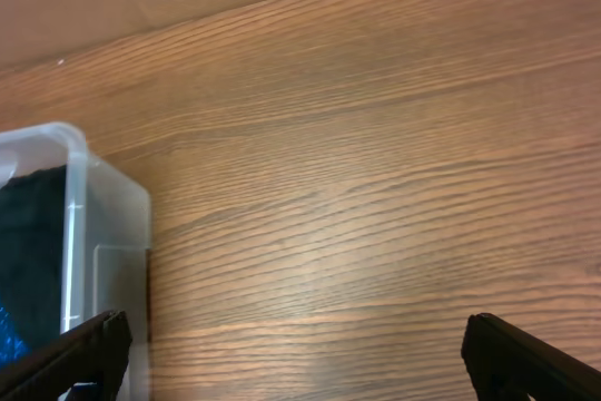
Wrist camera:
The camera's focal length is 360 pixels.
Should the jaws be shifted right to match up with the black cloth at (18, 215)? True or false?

False.

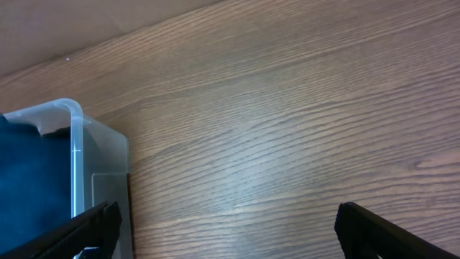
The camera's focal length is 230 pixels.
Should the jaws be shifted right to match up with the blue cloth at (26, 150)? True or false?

False.

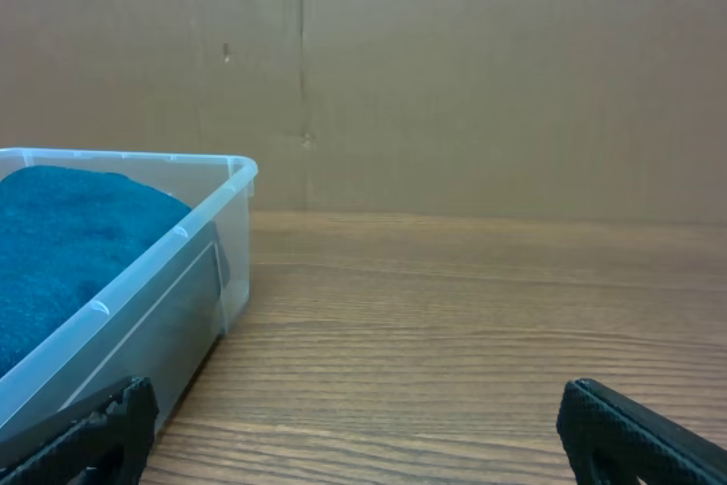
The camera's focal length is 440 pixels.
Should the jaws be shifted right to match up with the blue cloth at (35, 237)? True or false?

False.

